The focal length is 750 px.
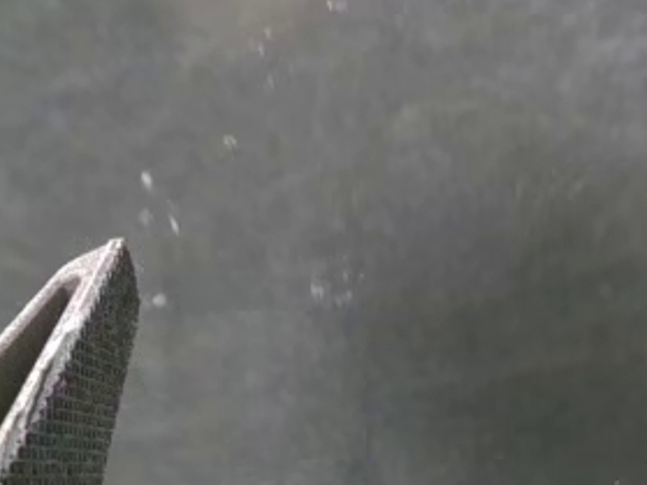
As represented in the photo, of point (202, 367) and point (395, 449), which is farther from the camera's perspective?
point (202, 367)

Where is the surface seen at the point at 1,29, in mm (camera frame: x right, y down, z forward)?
(-162, -107, 389)

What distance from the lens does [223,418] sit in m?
0.29

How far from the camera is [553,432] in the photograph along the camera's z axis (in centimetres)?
27.2

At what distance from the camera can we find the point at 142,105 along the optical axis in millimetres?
360

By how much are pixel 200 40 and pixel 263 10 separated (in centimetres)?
3.5

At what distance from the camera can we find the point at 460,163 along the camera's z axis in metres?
0.33

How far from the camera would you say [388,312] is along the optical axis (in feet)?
0.98

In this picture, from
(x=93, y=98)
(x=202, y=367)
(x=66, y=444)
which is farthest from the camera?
(x=93, y=98)

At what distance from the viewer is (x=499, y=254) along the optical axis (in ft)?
1.01

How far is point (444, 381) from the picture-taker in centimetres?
28.4

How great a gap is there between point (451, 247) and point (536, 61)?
0.11 metres

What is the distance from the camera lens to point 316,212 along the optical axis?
32.5cm

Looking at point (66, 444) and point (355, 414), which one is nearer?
point (66, 444)

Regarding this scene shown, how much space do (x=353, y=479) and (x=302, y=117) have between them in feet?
0.54

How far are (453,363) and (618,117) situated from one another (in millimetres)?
139

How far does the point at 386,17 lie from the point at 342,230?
0.12 m

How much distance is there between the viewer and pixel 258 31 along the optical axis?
14.74 inches

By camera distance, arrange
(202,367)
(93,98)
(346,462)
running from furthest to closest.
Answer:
(93,98) > (202,367) > (346,462)

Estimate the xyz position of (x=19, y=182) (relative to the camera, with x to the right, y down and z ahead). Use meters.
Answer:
(-0.137, -0.027, 0.346)

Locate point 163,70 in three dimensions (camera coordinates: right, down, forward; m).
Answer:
(-0.076, -0.082, 0.368)

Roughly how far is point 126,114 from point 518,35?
189mm

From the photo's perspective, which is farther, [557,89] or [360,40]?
[360,40]
